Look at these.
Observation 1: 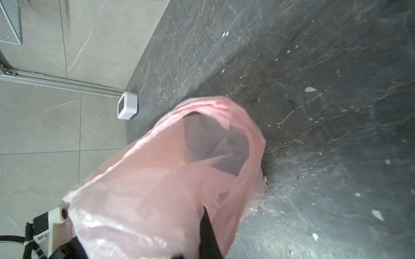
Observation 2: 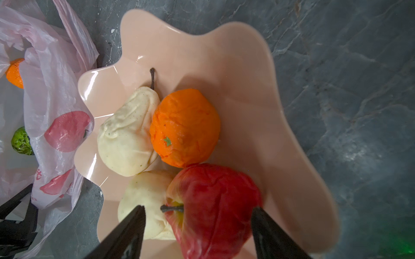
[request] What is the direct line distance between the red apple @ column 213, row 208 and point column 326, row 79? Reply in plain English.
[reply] 12.7 cm
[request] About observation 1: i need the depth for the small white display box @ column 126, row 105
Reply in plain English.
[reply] Close to 53.6 cm.
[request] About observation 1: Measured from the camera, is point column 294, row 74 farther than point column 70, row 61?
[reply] no
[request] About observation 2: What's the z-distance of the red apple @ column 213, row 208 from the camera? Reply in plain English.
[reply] The depth is 9.0 cm.
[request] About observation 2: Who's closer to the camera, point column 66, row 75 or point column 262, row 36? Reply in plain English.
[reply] The nearer one is point column 262, row 36.
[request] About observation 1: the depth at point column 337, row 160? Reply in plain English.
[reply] About 12.7 cm.
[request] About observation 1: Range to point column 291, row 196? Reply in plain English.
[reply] 15.4 cm from the camera.
